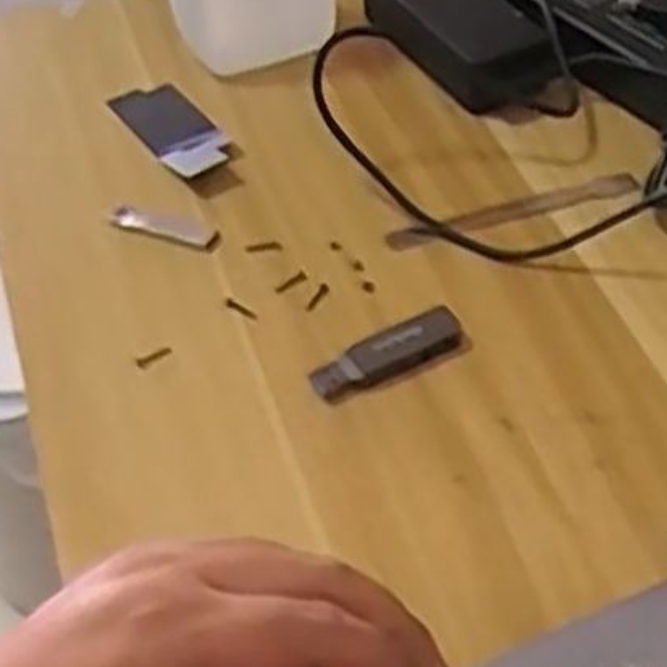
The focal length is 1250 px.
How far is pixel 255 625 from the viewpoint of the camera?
0.339 meters

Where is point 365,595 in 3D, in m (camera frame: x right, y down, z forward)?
(0.009, 0.075, 0.363)

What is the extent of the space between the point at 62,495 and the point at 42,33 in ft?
0.988

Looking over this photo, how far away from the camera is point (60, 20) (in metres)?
0.648

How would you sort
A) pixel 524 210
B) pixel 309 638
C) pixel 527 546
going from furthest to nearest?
pixel 524 210 > pixel 527 546 > pixel 309 638

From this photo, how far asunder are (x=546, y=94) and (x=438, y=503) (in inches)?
8.95

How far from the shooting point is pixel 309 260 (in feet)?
1.681

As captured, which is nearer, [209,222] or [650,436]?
[650,436]

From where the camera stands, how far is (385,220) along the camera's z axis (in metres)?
0.528

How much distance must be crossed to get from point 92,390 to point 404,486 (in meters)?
0.123

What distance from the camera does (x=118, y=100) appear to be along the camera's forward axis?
591 millimetres

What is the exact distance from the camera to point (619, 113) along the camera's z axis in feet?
1.876

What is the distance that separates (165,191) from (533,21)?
19.2cm

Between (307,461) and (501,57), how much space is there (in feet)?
0.756

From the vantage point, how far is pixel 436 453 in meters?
0.450

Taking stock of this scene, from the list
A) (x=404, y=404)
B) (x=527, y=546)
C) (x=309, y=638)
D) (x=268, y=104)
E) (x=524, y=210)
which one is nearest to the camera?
(x=309, y=638)

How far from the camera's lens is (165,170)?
0.559m

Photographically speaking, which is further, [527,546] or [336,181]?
[336,181]

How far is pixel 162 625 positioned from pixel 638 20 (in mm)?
369

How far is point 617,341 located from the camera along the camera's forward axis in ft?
1.579

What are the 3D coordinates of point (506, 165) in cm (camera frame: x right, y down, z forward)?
(7.8, -7.5, 55.8)

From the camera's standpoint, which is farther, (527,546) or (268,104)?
(268,104)

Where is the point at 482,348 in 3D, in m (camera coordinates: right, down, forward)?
(0.057, 0.006, 0.482)
